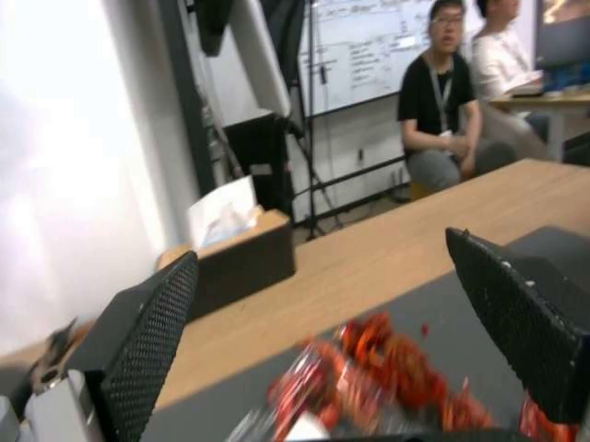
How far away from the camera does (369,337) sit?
0.343 m

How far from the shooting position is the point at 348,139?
9.054 feet

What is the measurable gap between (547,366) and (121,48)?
2.023ft

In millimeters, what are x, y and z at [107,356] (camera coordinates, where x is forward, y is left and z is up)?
(72, 45, -24)

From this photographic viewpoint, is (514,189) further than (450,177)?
No

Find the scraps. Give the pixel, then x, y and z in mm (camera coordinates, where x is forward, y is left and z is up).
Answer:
(393, 374), at (296, -99, -111)

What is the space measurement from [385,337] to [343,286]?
152mm

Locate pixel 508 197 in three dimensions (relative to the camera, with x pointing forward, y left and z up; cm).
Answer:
(61.5, -44.5, 4.2)

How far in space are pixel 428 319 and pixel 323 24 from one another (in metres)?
2.253

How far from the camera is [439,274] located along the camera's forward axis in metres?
0.457

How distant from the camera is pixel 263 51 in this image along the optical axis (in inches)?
40.45

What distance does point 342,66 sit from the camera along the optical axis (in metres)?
2.393

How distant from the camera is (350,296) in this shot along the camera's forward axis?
0.464 m

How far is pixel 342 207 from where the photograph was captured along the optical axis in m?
2.905

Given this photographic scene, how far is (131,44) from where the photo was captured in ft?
1.865

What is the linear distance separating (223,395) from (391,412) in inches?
7.87

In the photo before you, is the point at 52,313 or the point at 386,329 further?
the point at 52,313

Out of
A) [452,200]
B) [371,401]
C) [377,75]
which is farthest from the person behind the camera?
[377,75]
